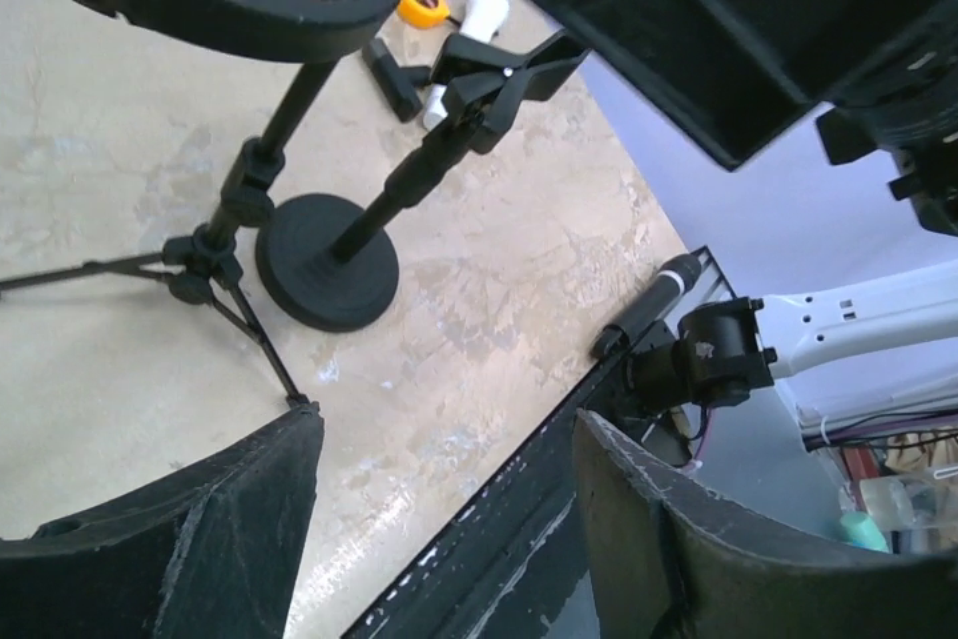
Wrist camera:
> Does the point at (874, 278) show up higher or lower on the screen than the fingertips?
higher
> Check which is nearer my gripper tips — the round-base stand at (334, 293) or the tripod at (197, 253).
tripod
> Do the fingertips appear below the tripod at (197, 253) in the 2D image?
yes
